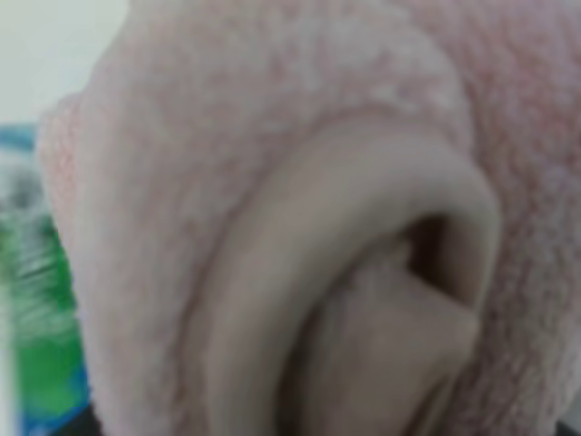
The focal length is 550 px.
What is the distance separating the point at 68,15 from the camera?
0.224m

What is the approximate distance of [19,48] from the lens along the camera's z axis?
0.245m

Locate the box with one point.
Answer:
(35, 309)

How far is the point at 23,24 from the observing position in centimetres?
23.9

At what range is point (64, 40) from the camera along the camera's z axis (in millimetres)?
229

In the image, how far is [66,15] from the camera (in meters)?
0.224

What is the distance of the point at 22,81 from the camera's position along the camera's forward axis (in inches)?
9.83
